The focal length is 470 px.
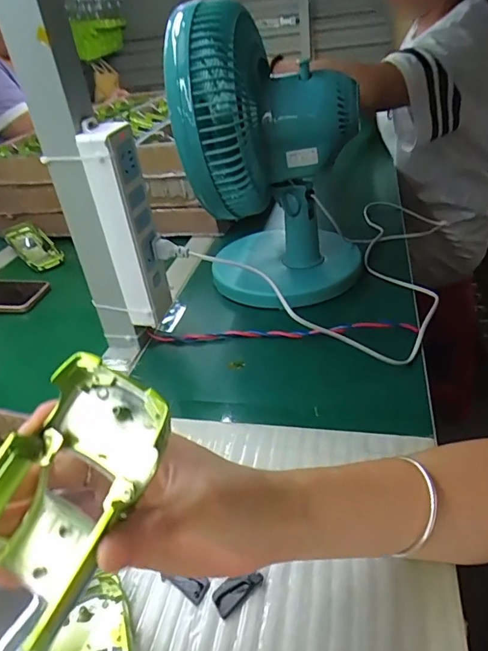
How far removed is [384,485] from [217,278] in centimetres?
40.3

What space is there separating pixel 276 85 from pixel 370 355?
322 mm

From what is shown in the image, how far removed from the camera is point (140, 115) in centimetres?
102.0

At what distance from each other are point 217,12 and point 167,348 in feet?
1.14

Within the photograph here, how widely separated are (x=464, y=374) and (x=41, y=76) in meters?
1.31

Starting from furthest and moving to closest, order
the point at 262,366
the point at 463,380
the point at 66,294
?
the point at 463,380 → the point at 66,294 → the point at 262,366

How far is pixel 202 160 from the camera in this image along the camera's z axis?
481mm

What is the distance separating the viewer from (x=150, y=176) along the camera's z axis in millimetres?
749

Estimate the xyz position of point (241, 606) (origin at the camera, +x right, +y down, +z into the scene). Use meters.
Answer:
(-0.002, 0.173, 0.288)

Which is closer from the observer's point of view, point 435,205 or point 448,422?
point 435,205

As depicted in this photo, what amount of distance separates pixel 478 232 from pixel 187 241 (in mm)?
706

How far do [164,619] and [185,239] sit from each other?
61.3 centimetres

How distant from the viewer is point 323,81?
0.49 m

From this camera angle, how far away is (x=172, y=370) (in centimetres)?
51.2

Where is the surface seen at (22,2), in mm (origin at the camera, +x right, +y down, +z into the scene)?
(-165, -241, 349)

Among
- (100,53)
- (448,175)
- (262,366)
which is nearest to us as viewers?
(262,366)

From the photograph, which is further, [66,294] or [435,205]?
[435,205]

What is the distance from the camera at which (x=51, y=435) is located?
7.60 inches

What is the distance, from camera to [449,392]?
1.37 metres

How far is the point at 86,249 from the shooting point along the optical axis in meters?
0.47

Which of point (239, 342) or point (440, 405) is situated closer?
point (239, 342)

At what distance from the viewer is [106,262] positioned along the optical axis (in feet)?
1.55

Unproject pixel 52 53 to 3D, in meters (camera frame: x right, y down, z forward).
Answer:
(-0.151, -0.214, 0.369)
